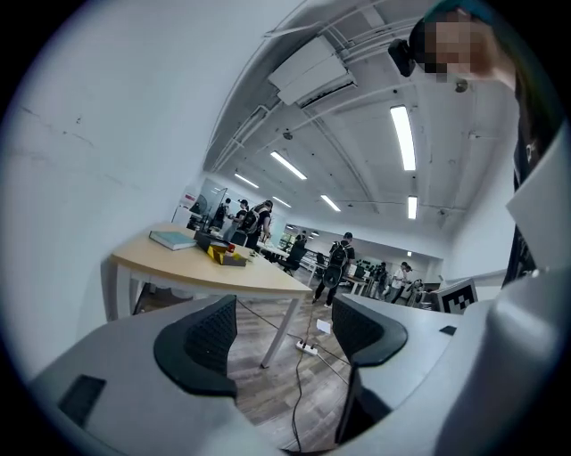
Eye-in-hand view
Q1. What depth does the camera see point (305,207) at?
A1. 5.94 meters

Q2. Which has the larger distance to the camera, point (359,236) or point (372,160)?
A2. Point (359,236)

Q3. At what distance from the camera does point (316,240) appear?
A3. 5.91 meters

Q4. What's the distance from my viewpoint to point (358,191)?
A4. 4.54 meters

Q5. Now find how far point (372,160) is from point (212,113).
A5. 3.44 meters

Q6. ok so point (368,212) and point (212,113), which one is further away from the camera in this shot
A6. Point (368,212)

